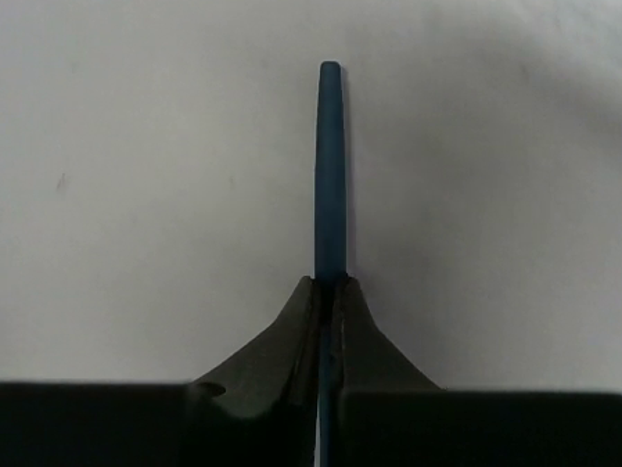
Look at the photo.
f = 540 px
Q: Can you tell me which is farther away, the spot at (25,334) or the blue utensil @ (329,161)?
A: The spot at (25,334)
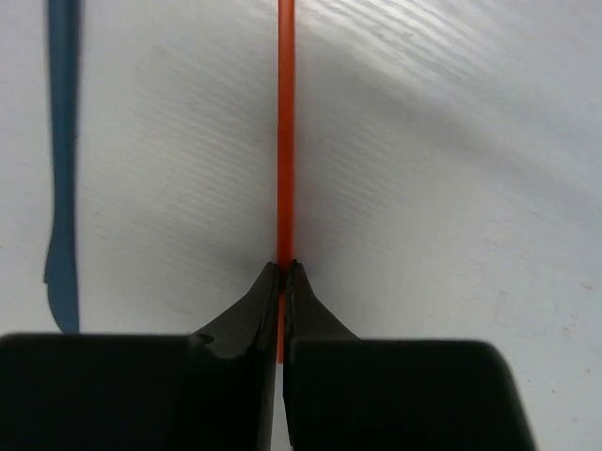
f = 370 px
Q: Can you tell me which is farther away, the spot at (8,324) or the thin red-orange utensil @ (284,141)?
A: The spot at (8,324)
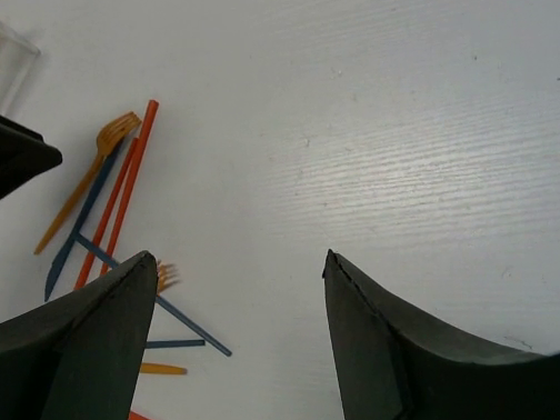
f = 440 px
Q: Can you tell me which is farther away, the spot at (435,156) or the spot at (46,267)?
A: The spot at (46,267)
